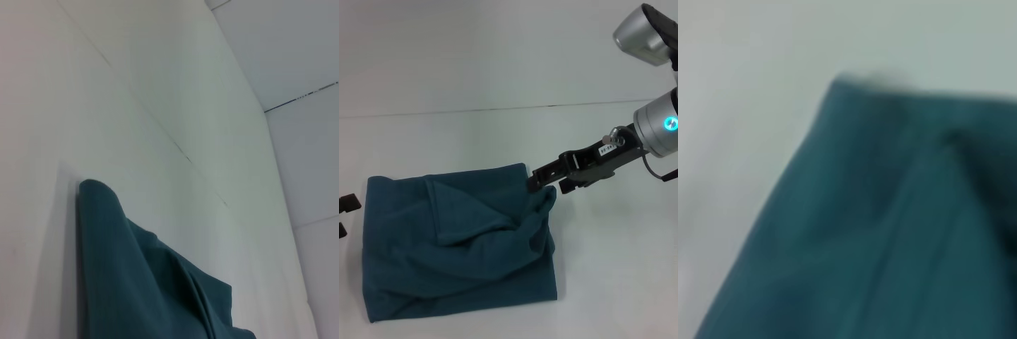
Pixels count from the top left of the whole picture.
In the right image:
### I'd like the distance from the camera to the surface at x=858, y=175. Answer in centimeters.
about 40.4 centimeters

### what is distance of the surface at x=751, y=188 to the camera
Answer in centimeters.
about 46.4 centimeters

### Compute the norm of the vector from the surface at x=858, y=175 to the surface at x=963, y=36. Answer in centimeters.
about 8.7 centimeters

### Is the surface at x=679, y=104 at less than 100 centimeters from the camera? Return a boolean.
true

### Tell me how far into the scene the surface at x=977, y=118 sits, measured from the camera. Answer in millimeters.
about 371 millimeters

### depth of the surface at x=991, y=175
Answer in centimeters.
about 35.2 centimeters

